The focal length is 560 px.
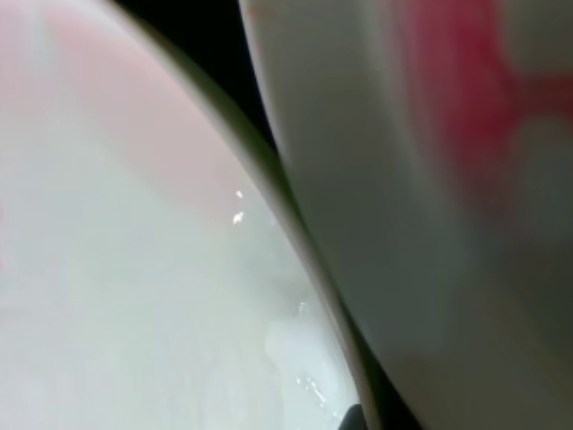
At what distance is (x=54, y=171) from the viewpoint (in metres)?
0.12

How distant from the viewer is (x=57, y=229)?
125 mm

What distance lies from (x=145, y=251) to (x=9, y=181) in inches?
1.36

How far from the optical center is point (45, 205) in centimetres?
12.4

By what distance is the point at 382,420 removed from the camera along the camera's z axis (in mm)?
83

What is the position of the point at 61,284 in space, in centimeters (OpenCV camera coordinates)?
(-4.8, 1.5, 12.9)

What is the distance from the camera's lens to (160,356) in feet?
0.40

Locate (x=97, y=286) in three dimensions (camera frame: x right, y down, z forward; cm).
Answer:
(-3.9, 1.5, 12.4)

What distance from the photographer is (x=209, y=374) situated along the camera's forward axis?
0.12 m

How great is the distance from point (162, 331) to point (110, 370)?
19mm

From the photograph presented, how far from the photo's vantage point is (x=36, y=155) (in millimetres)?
122

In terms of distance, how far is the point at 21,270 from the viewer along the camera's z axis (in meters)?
0.13

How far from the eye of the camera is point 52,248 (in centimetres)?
12.7

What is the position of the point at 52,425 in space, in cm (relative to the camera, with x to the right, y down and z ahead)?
(-5.6, 5.1, 14.2)
